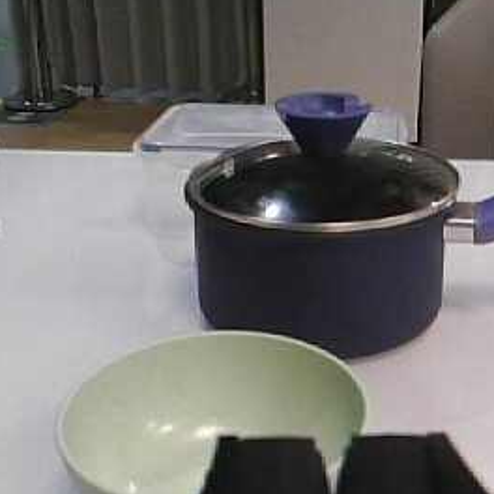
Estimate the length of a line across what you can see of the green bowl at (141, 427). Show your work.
Real size: about 13.5 cm
Opposite edges: (77, 489), (339, 359)
Size in the image = sqrt((339 - 77)^2 + (489 - 359)^2) = 292 px
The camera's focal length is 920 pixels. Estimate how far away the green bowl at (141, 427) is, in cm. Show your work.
Distance = focal length * real size / size in the image = 920 * 13.5 / 292 = 42.5 cm
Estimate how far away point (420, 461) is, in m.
0.11
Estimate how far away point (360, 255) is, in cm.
51.8
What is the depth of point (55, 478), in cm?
45.2
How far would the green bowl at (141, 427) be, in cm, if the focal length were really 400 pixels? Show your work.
Distance = focal length * real size / size in the image = 400 * 13.5 / 292 = 18.5 cm
